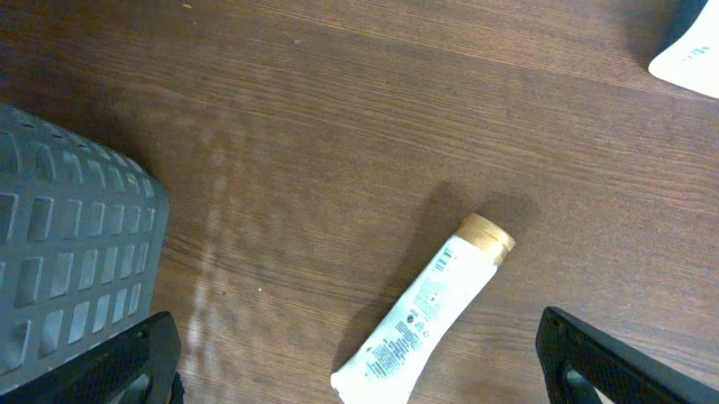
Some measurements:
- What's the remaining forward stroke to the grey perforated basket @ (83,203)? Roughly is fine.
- 14cm
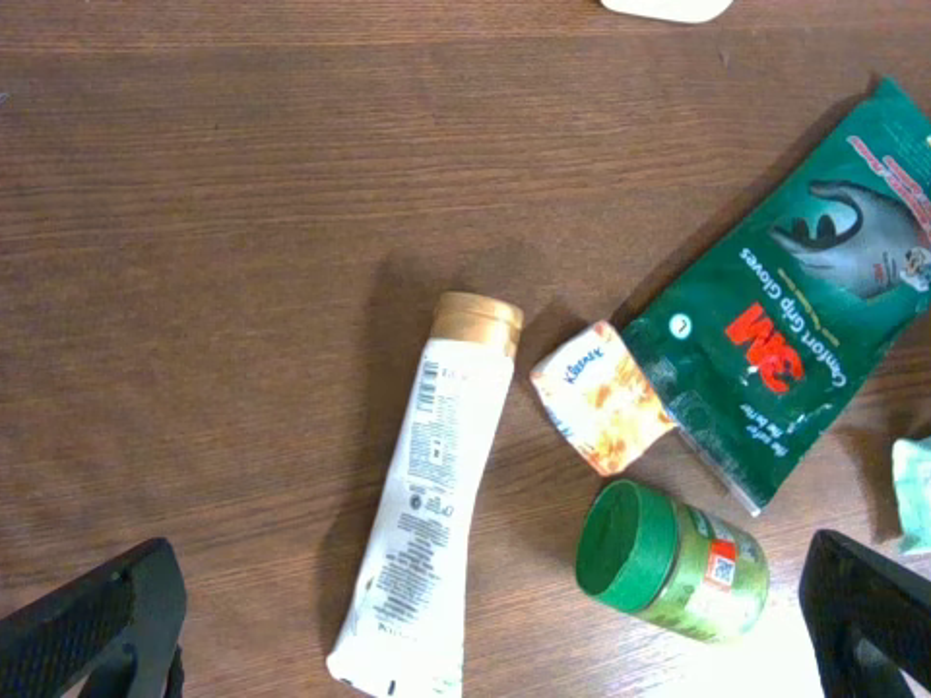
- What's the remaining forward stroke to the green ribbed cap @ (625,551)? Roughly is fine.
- 17cm
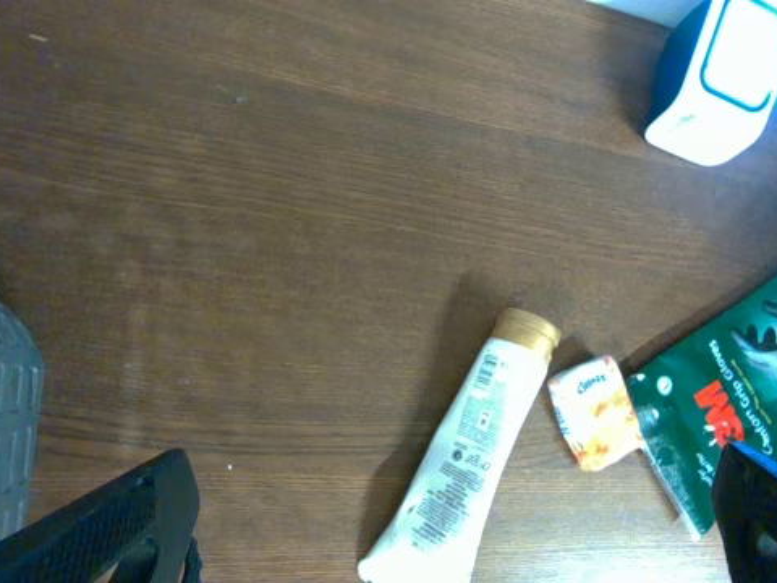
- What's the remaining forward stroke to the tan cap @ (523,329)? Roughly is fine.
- 25cm
